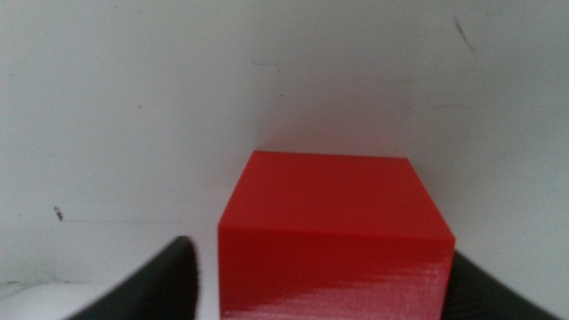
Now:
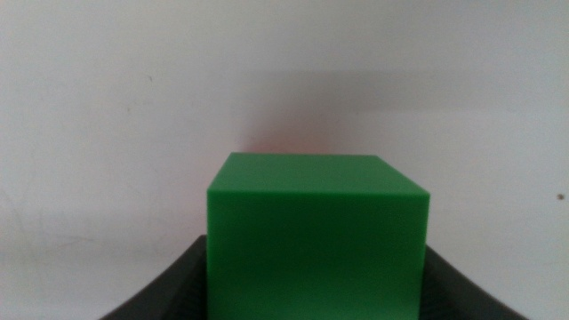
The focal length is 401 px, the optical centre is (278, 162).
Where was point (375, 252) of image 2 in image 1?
moved
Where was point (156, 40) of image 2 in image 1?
out of view
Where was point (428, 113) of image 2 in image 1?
[110, 77]
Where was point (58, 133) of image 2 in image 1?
out of view
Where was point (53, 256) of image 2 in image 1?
out of view
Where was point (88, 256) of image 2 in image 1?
out of view
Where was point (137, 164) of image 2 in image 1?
out of view
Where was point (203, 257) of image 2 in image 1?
on the gripper
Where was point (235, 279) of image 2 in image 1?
moved
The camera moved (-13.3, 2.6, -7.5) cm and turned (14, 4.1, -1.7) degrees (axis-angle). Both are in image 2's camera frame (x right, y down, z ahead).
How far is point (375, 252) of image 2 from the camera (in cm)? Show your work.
In image 1: it moved, so can't triangulate
Depth: about 10.1 cm
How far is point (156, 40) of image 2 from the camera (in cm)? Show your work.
In image 1: out of view, so can't triangulate
Depth: about 19.6 cm
